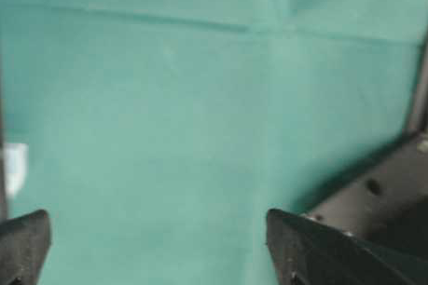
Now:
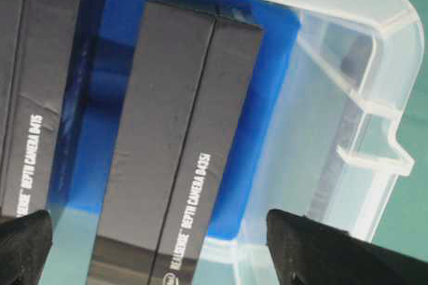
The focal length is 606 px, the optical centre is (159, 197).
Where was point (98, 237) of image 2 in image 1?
out of view
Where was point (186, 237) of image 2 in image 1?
out of view
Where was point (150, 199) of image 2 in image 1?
out of view
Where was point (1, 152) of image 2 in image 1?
out of view
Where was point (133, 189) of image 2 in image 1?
out of view
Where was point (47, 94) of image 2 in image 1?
out of view
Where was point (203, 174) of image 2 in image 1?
out of view
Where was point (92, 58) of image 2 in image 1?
out of view
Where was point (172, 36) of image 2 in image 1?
out of view
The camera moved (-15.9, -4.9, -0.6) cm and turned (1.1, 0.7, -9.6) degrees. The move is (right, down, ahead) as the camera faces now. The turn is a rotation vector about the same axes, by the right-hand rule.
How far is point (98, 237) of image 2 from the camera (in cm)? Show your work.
Match in image 1: out of view, so can't triangulate
Estimated depth ≈ 29.6 cm
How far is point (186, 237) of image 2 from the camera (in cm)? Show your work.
Match in image 1: out of view, so can't triangulate
Estimated depth ≈ 29.3 cm
